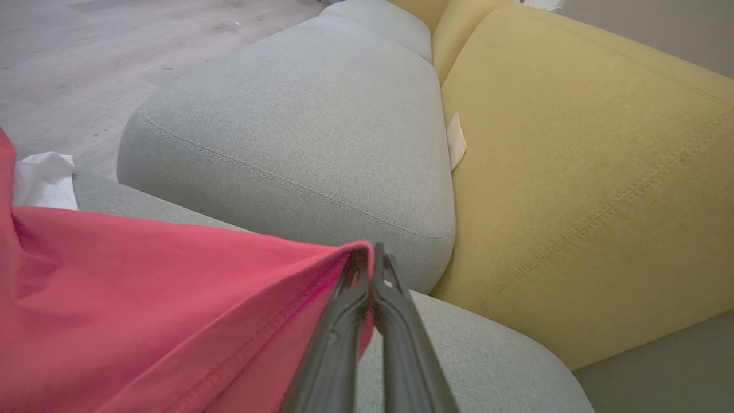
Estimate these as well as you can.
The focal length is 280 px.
Can you tell how far the surface at (454,225) is from the camera? Answer: approx. 495 millimeters
Which is closer to where the photo was taken from, the grey seat cushions at (299,120) or the surface at (258,26)? Answer: the grey seat cushions at (299,120)
Estimate depth: the surface at (671,394). Answer: approx. 386 millimeters
depth from camera for the surface at (659,174) Answer: approx. 273 millimeters
Compute the depth of the surface at (441,60) in camera coordinates. Answer: approx. 1287 millimeters
